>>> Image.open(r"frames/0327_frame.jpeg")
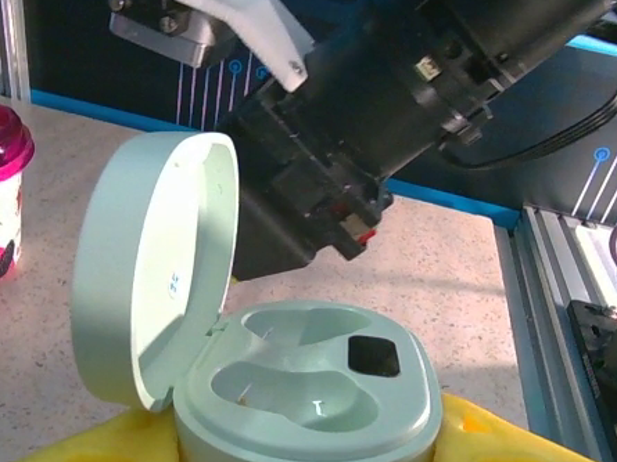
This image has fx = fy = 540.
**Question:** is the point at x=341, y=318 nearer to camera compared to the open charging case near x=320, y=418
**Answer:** No

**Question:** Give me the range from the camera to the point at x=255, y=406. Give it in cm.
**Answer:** About 7.8 centimetres

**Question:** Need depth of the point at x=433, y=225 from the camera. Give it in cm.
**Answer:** About 60.4 centimetres

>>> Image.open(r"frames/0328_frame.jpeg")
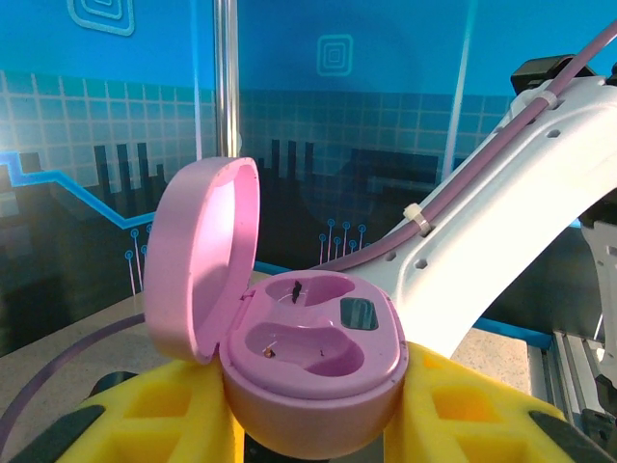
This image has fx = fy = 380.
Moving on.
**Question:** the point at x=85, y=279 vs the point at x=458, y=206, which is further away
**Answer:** The point at x=85, y=279

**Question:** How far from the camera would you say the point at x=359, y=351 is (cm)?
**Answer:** About 7.4 centimetres

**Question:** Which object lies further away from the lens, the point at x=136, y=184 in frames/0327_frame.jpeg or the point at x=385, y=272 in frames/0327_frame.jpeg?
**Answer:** The point at x=385, y=272 in frames/0327_frame.jpeg

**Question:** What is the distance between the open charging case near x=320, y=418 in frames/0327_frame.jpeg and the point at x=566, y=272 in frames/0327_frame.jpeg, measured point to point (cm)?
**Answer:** About 56.1 centimetres

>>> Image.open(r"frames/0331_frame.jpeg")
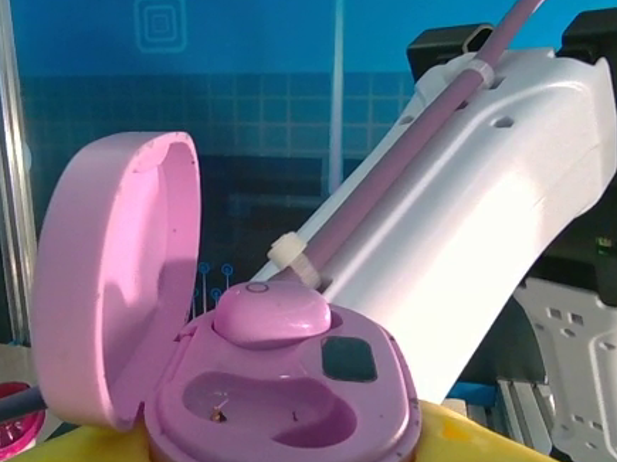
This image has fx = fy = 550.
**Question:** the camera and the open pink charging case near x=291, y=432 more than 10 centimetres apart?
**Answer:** No

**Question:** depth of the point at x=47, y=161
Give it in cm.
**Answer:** About 82.8 centimetres

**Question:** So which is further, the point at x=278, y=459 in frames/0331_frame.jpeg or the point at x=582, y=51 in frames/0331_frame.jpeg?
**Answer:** The point at x=582, y=51 in frames/0331_frame.jpeg

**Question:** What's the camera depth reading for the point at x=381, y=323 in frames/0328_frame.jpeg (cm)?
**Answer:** About 8.4 centimetres

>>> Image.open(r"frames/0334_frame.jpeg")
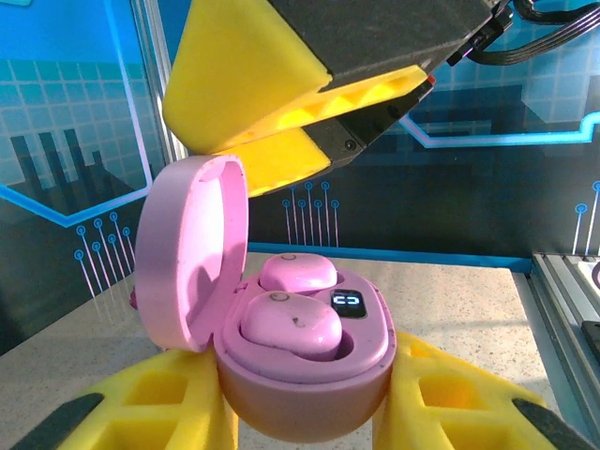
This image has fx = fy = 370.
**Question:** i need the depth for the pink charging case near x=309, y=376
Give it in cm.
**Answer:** About 6.5 centimetres

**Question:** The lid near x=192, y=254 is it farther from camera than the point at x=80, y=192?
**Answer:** No

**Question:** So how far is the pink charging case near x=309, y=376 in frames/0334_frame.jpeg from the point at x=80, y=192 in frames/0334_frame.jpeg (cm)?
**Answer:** About 70.1 centimetres

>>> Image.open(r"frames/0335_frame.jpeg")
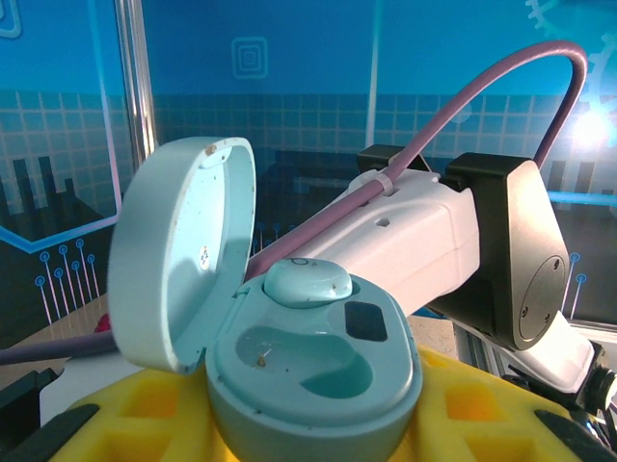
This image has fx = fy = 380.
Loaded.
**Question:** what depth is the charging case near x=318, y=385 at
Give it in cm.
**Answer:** About 6.6 centimetres

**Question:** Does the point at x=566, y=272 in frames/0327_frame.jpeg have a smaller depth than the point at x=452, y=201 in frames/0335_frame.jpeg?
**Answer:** No

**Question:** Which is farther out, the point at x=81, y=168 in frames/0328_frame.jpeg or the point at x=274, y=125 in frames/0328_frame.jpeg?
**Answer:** The point at x=274, y=125 in frames/0328_frame.jpeg

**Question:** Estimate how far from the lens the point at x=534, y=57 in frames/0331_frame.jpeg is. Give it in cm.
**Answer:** About 18.4 centimetres

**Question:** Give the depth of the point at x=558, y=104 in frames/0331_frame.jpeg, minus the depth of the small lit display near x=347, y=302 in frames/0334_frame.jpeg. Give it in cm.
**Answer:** 8.4 centimetres

